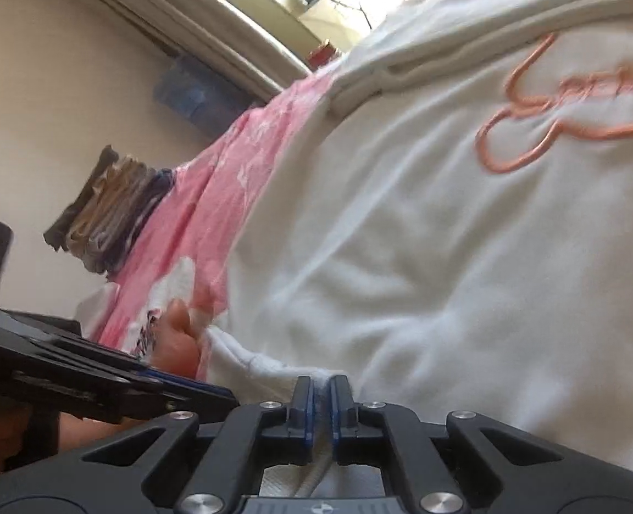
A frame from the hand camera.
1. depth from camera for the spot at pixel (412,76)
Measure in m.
~0.261 m
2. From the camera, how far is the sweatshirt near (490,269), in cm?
~14.3 cm
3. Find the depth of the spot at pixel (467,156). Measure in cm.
~18.2 cm
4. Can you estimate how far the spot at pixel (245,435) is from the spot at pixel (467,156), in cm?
~15.9 cm
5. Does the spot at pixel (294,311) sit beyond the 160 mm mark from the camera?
Yes
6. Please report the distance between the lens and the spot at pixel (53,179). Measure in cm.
~139.5 cm
